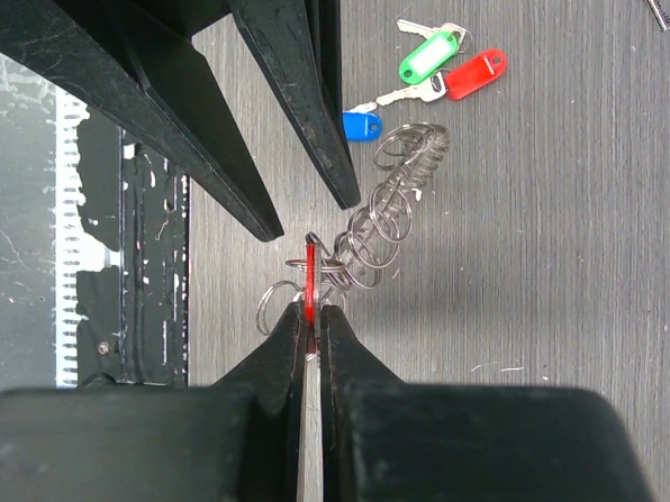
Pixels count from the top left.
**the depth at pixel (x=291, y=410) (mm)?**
83 millimeters

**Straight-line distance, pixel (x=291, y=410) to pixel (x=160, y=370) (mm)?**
339 millimeters

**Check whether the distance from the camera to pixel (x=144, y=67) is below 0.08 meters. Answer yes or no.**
No

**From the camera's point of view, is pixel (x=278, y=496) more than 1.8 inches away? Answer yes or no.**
Yes

